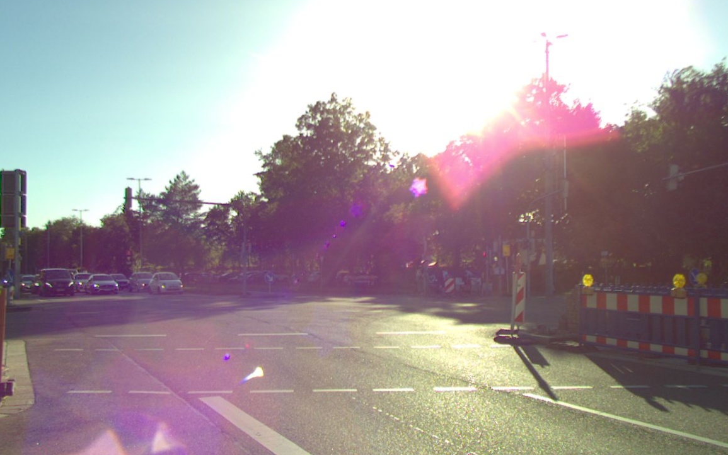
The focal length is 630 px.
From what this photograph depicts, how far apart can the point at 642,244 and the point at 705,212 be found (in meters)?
5.02

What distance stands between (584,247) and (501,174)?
9662 mm

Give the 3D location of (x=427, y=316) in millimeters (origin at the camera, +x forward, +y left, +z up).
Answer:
(20003, -1952, -2729)

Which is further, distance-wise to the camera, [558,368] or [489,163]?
[489,163]

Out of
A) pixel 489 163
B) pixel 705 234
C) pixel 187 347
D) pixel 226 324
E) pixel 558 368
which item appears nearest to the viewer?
pixel 558 368

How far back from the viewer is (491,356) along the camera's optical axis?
10432mm

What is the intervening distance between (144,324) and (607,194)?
39.6 metres

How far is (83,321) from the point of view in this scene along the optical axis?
56.4 ft

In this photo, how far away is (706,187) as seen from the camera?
5024 centimetres

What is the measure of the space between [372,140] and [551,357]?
50.7 metres

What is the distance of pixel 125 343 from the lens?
39.3ft

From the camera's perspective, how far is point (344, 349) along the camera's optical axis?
1130 centimetres

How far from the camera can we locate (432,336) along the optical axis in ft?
43.7

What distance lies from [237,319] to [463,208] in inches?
1454

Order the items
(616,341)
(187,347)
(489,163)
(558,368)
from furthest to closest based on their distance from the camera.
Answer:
(489,163)
(187,347)
(616,341)
(558,368)

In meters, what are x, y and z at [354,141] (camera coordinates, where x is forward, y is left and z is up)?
(63.92, 1.10, 8.37)

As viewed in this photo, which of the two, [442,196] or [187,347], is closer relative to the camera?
[187,347]

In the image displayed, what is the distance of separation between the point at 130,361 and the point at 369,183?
5327 centimetres

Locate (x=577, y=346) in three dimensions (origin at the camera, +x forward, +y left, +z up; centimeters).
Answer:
(1095, -358, -197)

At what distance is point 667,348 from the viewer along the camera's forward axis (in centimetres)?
951

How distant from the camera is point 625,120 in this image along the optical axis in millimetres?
62498

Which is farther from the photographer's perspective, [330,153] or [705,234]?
[330,153]

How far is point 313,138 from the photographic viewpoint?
56.2 m
